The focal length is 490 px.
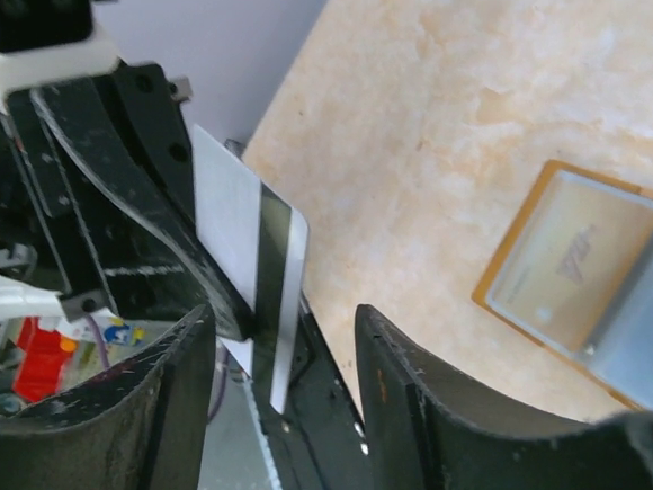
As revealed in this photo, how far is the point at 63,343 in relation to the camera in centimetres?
79.0

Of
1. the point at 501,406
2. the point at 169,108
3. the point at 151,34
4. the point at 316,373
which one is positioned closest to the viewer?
the point at 501,406

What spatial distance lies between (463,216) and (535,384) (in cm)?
12.7

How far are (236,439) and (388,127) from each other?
1.190ft

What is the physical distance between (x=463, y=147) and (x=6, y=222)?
31.0 centimetres

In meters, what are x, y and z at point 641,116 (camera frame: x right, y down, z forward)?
(0.177, -0.073, 0.283)

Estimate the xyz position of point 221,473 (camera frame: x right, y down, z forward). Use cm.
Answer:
(-11.8, 25.6, 53.5)

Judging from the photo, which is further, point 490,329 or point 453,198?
point 453,198

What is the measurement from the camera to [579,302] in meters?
0.276

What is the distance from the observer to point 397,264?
0.405 meters

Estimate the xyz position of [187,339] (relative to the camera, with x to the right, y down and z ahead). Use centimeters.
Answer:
(-3.2, 2.1, 10.9)

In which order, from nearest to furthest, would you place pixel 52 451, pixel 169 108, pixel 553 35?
pixel 52 451 → pixel 169 108 → pixel 553 35

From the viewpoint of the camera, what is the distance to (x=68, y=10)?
18.1cm

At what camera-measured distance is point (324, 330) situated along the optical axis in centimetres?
45.9

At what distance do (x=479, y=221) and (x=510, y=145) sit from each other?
0.184 ft

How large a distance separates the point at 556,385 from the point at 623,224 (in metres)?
0.097

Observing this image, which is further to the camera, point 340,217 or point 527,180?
point 340,217

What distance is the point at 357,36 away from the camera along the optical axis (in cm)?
52.5

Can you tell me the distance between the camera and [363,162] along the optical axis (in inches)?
18.50

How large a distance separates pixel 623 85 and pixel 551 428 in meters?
0.297

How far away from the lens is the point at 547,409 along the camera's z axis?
0.286m

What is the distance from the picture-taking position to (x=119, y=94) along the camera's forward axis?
185mm

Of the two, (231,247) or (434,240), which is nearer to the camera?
(231,247)
